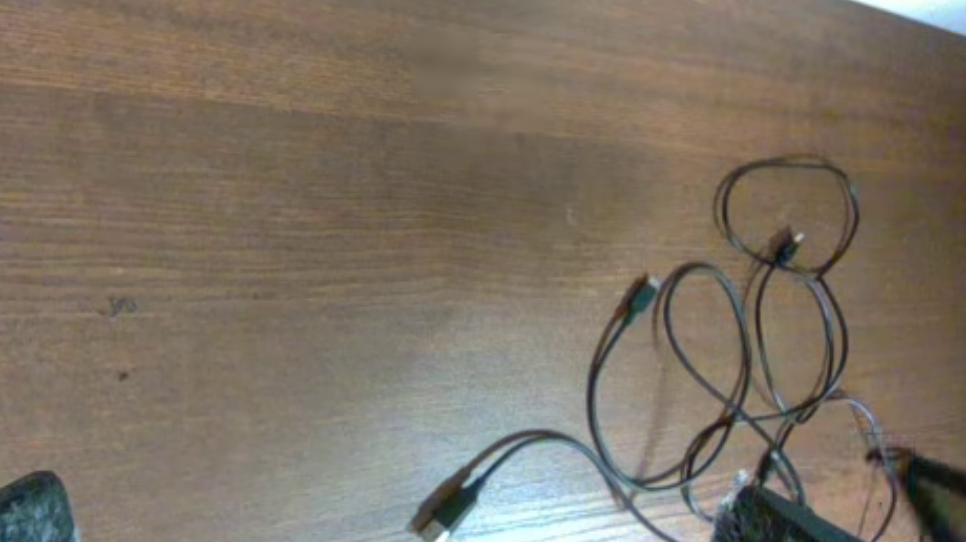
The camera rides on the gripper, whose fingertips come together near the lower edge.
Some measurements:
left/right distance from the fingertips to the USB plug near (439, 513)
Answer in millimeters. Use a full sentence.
Laterally, the USB plug near (439, 513) lies away from the gripper tips by 16 mm right.
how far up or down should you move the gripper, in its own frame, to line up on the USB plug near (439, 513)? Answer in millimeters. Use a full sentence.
The TCP, moving up or down in the gripper's frame to center on the USB plug near (439, 513), needs to go 233 mm down.
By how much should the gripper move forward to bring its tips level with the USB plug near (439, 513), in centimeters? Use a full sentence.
Projected onto the approach axis, the distance from the fingertips to the USB plug near (439, 513) comes to 23.2 cm.
